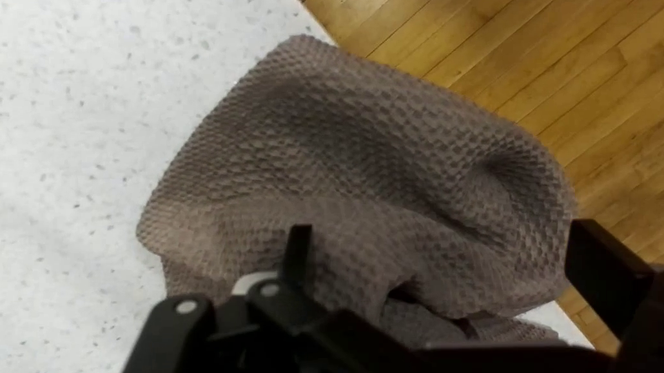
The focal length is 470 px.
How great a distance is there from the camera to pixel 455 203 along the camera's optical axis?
0.574 ft

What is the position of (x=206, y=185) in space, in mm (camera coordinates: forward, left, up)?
(194, 51, 0)

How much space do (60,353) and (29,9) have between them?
16.4cm

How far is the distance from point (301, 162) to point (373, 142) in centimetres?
3.0

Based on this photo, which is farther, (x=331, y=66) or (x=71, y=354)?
(x=71, y=354)

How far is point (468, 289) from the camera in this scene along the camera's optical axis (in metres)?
0.17

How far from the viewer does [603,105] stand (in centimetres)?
99.8

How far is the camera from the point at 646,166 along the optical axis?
3.444ft

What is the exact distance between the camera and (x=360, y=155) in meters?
0.18

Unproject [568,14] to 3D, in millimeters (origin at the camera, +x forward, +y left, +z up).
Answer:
(932, -474, 344)

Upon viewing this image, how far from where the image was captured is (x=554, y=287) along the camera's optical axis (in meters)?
0.20

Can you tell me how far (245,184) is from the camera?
191 mm

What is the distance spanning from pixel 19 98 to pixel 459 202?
180 millimetres

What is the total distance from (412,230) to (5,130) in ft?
0.56

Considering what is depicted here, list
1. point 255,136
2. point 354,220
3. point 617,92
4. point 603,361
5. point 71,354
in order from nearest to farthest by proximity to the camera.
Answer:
point 603,361 → point 354,220 → point 255,136 → point 71,354 → point 617,92

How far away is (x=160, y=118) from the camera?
201 mm

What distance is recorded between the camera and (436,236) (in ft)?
0.55

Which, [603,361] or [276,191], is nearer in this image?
[603,361]

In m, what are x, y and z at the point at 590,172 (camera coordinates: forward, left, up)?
(1.052, -0.588, 0.032)

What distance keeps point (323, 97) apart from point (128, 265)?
0.13 m

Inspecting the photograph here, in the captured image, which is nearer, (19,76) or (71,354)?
(19,76)

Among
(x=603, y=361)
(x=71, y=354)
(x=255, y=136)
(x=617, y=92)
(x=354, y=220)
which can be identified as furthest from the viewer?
(x=617, y=92)
